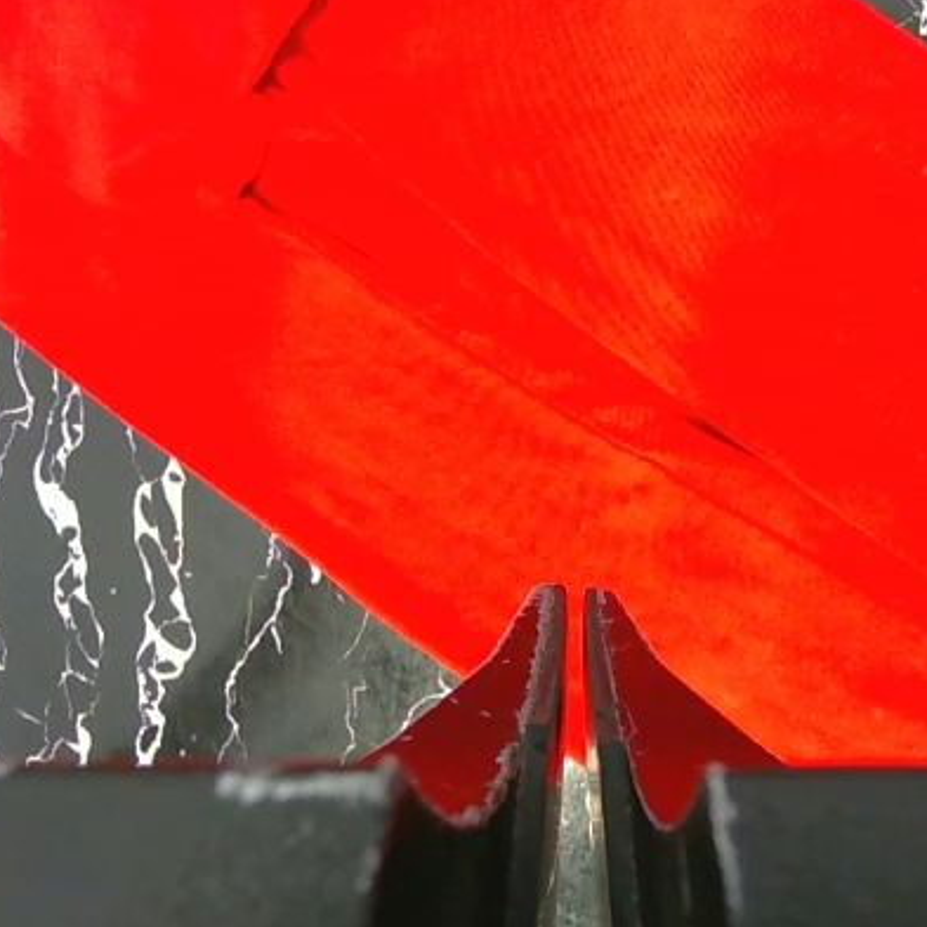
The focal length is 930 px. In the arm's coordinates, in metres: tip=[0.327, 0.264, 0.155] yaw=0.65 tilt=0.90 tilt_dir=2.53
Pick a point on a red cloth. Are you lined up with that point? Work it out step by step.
Red cloth: pixel (569, 251)
Where the gripper would land if lowered vertically: (740, 543)
Gap right in the picture ≈ -0.051 m
Gap up in the picture ≈ 0.089 m
Picture right, in the arm's axes = (cos(yaw), sin(yaw)) = (cos(0.65), sin(0.65)) = (0.796, 0.605)
Picture up, in the arm's axes = (-sin(yaw), cos(yaw)) = (-0.605, 0.796)
Move = gap right × picture right + gap up × picture up = -0.051 × (0.796, 0.605) + 0.089 × (-0.605, 0.796) = (-0.094, 0.040) m
New position = tip + move = (0.327, 0.264) + (-0.094, 0.040) = (0.233, 0.304) m
Distance to move = √((-0.094)² + 0.040²) = 0.102 m
Lined up (within 0.02 m)? 0.102 ≥ 0.02, so no
